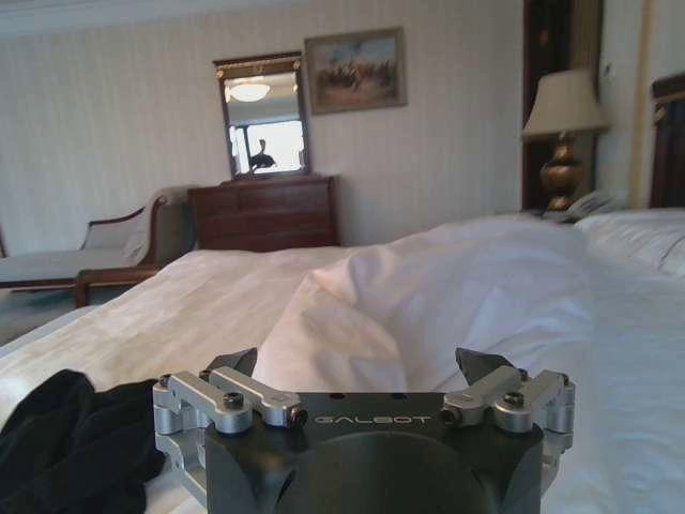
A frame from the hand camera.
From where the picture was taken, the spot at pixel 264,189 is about 3.22 m away.
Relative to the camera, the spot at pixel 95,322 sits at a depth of 1.09 m.
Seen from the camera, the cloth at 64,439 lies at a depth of 0.50 m.
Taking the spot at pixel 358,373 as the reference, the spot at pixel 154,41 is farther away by 3.17 m.
